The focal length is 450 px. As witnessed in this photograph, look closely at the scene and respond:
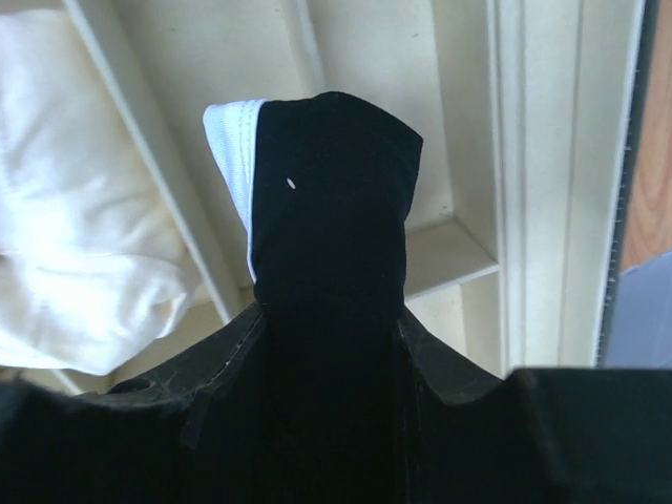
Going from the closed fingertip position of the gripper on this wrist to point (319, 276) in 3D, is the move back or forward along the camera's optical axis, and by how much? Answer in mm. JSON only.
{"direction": "back", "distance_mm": 33}

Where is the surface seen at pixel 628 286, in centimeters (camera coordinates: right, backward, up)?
(19.4, -29.1, -2.3)

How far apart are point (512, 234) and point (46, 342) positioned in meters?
0.17

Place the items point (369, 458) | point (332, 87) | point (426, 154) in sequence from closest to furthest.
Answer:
point (369, 458) → point (332, 87) → point (426, 154)

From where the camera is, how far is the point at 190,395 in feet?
0.22

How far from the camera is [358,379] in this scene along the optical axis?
4.42 inches

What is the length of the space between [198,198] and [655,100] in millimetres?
234

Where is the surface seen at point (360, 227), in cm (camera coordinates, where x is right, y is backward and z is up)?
(0.7, -11.9, 0.6)

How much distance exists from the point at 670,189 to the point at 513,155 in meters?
0.16

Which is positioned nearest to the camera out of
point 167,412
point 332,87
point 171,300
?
point 167,412

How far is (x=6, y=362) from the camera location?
14.0cm

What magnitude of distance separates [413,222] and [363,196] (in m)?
0.11

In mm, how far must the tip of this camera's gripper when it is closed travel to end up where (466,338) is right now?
149

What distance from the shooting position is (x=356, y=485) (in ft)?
0.36

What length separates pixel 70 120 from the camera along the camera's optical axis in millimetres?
131

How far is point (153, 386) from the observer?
73 mm

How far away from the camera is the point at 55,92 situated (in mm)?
126

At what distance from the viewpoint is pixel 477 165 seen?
18.5cm

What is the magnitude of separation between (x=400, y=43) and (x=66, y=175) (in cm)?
13.2

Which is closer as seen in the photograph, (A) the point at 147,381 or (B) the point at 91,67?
(A) the point at 147,381

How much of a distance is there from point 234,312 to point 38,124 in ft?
0.31

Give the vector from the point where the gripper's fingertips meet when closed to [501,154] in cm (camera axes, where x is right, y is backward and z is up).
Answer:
(6.4, -1.8, 5.4)

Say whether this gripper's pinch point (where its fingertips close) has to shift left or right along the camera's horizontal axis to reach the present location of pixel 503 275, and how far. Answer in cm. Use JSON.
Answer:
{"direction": "right", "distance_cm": 7.6}

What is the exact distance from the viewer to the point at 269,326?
0.12 meters

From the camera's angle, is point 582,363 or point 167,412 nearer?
point 167,412

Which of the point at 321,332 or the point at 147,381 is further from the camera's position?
the point at 321,332

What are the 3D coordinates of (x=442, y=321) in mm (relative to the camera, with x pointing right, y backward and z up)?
(62, -260, -40)
